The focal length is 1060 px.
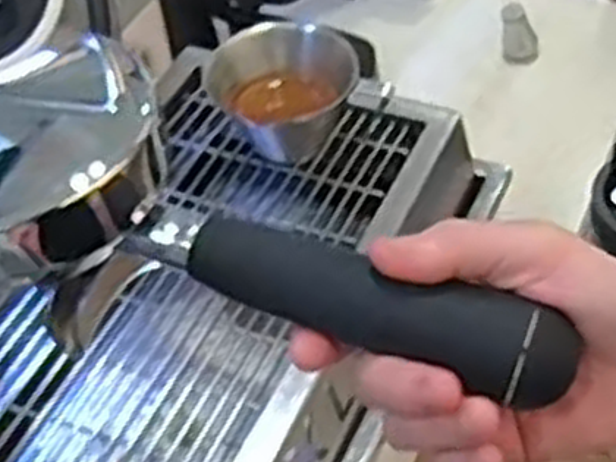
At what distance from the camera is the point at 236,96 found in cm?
55.0

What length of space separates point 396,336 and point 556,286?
0.053 meters

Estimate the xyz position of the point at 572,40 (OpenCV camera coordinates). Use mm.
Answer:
(225, -163, 876)

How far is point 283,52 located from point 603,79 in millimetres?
391

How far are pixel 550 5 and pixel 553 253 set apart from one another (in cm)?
61.9

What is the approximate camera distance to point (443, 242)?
331 mm

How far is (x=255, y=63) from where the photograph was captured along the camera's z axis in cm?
55.0

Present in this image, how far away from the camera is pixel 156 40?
0.806 m

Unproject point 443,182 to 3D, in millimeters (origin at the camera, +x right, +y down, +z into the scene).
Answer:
(79, -28, 609)

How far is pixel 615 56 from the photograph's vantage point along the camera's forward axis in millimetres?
859

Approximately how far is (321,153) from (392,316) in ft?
0.818

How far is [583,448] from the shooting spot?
34.8 centimetres

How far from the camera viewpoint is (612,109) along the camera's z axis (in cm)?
82.5

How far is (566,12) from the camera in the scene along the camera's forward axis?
2.931 feet

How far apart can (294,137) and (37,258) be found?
0.789ft

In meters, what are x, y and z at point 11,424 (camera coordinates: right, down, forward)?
(-0.122, 0.082, 0.480)

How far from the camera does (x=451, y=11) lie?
0.858m

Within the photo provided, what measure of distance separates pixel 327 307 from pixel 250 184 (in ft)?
0.773
